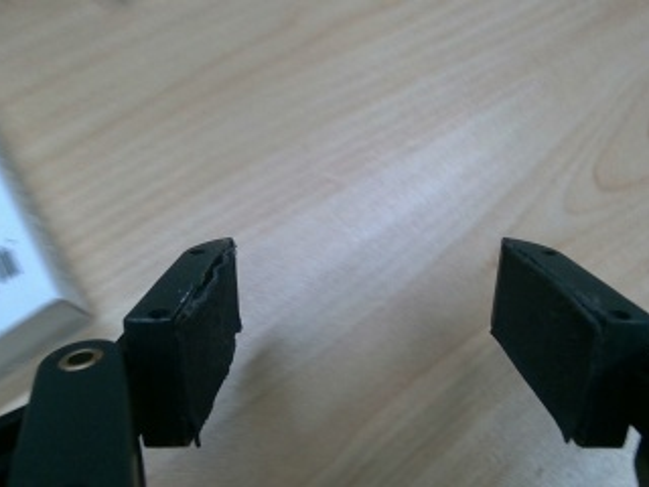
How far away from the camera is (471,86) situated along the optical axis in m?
0.16

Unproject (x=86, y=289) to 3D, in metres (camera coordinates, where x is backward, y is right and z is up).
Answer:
(-0.126, -0.068, -0.013)

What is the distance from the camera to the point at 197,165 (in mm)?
147

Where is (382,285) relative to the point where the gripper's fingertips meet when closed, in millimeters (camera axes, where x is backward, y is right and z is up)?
(-10, 7, -4)

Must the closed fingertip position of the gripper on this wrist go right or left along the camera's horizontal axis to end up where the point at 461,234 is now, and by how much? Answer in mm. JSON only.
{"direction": "right", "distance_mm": 31}

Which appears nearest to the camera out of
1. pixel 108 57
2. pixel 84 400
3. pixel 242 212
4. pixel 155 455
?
pixel 84 400

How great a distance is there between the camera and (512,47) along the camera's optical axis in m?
0.17

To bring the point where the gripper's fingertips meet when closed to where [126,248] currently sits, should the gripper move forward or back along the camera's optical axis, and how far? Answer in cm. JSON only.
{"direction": "forward", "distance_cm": 1.8}

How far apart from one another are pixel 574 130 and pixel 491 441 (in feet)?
0.35

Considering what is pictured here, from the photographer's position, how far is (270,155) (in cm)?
14.8

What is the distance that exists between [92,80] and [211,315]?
0.14 m

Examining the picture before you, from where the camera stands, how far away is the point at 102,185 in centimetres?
14.4

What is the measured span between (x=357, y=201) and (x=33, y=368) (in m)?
0.10

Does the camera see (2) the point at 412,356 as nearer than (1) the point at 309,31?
Yes

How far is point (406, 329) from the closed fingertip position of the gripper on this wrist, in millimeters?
20

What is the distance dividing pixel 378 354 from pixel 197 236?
0.06 meters

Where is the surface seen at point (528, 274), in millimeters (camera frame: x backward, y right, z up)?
(-83, 38, -6)

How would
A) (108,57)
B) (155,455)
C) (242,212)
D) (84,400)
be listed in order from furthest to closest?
(108,57), (242,212), (155,455), (84,400)

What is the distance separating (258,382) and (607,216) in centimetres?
11.3

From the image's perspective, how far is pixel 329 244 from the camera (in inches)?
5.14

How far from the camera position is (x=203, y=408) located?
7.5 cm

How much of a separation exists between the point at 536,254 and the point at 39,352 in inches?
4.86

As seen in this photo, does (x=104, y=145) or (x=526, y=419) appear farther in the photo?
(x=104, y=145)

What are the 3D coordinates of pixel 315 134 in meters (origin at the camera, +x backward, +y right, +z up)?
(-0.152, -0.003, 0.037)

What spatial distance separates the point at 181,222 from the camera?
0.14 m

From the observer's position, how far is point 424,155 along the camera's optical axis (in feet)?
0.48

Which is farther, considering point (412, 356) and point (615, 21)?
point (615, 21)
